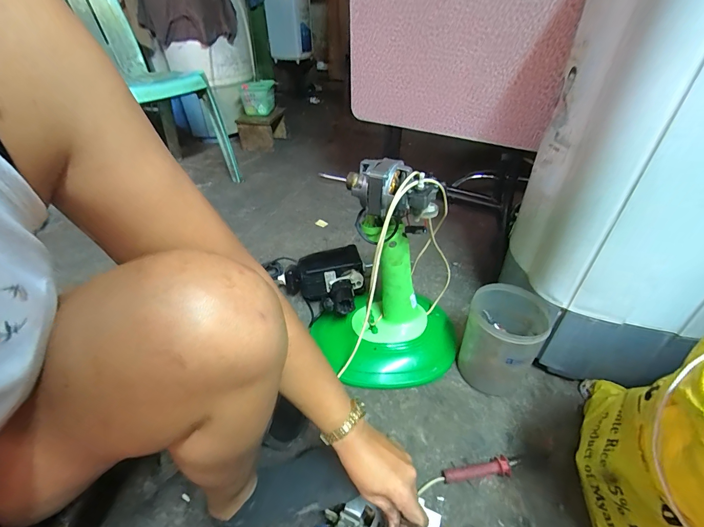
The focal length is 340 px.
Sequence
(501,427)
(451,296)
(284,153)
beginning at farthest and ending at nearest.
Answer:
(284,153), (451,296), (501,427)

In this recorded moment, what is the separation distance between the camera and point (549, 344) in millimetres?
663

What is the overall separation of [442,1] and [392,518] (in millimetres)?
925

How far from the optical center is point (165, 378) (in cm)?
19.4

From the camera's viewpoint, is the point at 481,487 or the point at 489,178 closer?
the point at 481,487

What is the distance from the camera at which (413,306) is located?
72.6cm

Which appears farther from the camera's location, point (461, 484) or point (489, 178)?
point (489, 178)

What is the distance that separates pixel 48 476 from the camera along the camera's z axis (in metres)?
0.253

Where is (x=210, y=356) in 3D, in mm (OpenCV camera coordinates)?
(-84, 56, 201)

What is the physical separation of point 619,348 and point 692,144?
1.183 feet

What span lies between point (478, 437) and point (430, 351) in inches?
7.21

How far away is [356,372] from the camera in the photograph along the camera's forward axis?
0.687 m

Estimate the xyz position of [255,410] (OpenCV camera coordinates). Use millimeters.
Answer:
(-70, 107, 247)

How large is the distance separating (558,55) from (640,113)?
0.321 metres

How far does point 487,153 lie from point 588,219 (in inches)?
31.55

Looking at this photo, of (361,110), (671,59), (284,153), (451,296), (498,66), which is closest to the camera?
(671,59)

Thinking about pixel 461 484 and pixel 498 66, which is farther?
pixel 498 66

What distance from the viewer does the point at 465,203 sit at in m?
1.205

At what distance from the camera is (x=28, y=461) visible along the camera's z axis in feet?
0.800

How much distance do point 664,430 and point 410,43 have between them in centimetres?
85.7

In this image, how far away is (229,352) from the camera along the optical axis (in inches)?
8.10

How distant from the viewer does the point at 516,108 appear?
30.09 inches

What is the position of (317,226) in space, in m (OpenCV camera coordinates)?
(-0.120, -0.131, 1.186)
